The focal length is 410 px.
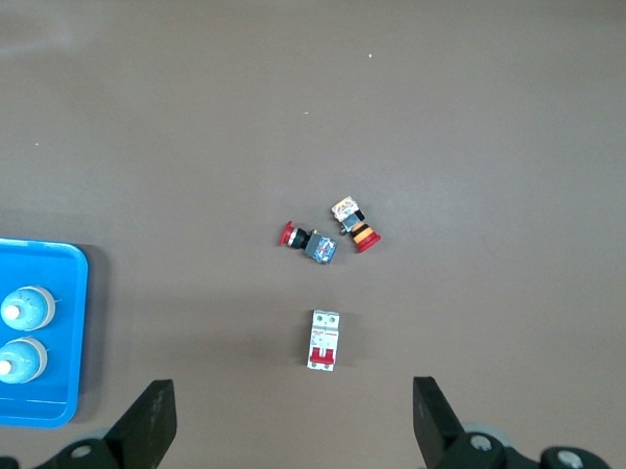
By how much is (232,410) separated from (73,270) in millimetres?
312

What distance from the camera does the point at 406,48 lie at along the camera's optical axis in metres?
0.595

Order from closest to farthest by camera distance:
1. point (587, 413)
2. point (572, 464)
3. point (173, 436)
point (572, 464)
point (173, 436)
point (587, 413)

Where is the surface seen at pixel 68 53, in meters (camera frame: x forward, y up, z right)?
(0.608, 0.271, -0.366)

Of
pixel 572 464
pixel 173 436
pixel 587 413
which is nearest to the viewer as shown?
pixel 572 464

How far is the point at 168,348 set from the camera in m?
0.596

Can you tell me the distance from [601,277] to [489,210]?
0.193m

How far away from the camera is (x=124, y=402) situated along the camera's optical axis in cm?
59.7

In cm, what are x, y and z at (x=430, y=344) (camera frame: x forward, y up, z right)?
(58.7, -16.2, 17.2)

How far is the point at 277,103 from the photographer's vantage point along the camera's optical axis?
1.964 ft

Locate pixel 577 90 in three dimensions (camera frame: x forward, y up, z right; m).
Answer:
(0.587, 0.214, 0.392)

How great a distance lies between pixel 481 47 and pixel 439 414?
0.616 m

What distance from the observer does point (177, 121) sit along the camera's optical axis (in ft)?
1.975

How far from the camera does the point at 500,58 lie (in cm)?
59.1

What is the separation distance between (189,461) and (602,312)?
0.649 meters

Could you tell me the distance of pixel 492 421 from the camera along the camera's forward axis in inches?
22.93

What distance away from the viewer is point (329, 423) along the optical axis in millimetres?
589

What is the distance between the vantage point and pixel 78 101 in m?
0.606

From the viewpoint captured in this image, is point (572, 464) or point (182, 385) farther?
point (182, 385)

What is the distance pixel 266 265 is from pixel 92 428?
1.169ft

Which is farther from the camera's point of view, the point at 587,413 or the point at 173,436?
the point at 587,413

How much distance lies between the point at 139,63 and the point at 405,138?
0.411 metres
